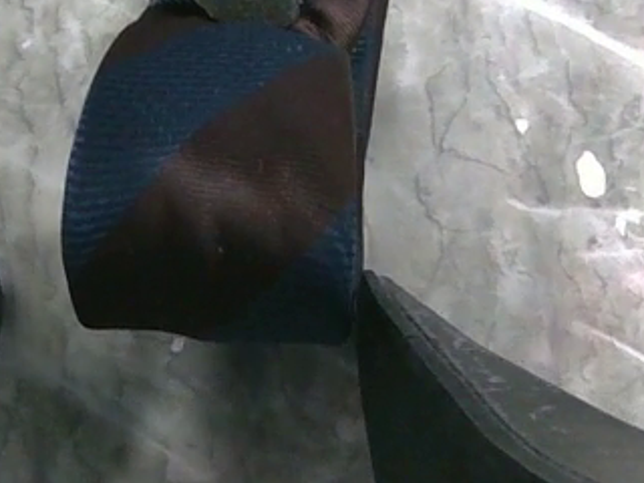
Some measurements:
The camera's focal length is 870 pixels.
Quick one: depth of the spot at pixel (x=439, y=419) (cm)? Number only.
9.9
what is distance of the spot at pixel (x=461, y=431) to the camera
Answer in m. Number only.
0.091
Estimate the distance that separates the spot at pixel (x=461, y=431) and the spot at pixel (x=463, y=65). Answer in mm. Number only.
95
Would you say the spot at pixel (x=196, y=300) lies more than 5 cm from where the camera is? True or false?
true
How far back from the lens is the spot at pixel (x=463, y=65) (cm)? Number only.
16.9
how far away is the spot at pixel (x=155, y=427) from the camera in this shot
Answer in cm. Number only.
14.9
